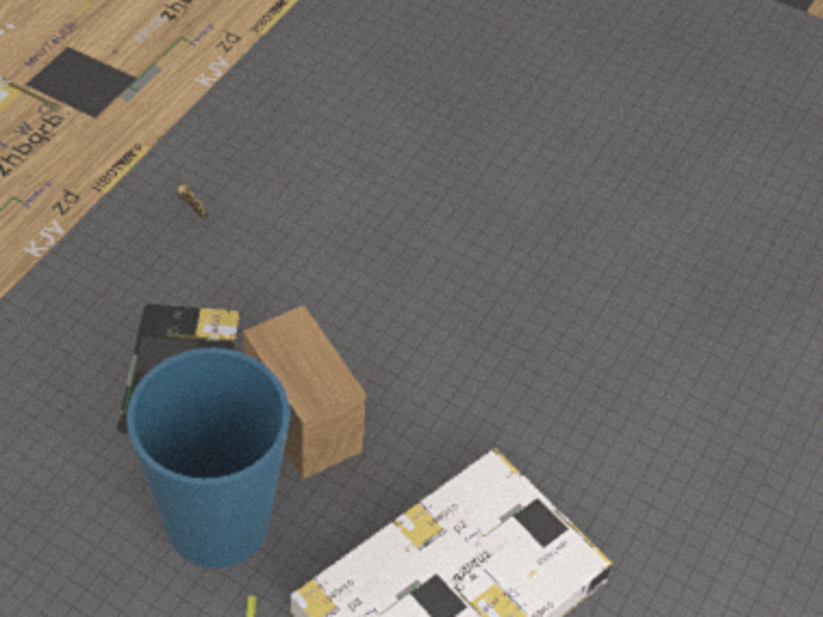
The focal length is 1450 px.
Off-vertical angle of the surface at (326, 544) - 90°
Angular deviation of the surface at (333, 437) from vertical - 0°
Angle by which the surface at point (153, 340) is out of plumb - 90°
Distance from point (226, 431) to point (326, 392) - 53 mm
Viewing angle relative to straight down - 38°
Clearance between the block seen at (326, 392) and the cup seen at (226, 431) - 17 mm
